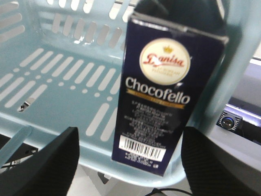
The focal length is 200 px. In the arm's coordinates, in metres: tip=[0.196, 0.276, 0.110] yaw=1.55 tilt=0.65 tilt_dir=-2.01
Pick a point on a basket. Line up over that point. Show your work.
Basket: pixel (61, 93)
Spot straight below the gripper: (135, 140)
Gap right in the picture ≈ -0.154 m
Gap up in the picture ≈ 0.010 m
Picture right, in the arm's axes = (cos(yaw), sin(yaw)) = (cos(1.55), sin(1.55)) = (0.021, 1.000)
Picture up, in the arm's axes = (-sin(yaw), cos(yaw)) = (-1.000, 0.021)
Move = gap right × picture right + gap up × picture up = -0.154 × (0.021, 1.000) + 0.010 × (-1.000, 0.021) = (-0.013, -0.154) m
Goal = tip + move = (0.196, 0.276) + (-0.013, -0.154) = (0.183, 0.122) m
Distance to move = √((-0.013)² + (-0.154)²) = 0.155 m
Lined up already (within 0.02 m)? 0.155 ≥ 0.02, so no
